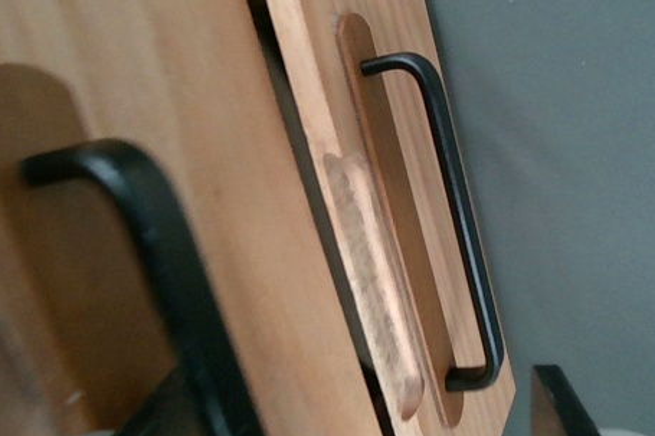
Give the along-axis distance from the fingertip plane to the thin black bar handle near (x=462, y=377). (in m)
0.116
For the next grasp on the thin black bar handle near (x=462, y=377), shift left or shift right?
right
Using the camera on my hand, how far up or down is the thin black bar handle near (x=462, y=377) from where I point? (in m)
down by 0.058
